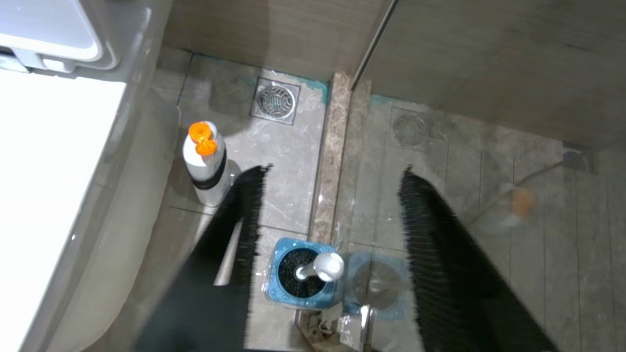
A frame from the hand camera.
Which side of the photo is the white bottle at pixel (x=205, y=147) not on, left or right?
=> right
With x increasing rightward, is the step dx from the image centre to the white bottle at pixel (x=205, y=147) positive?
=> no
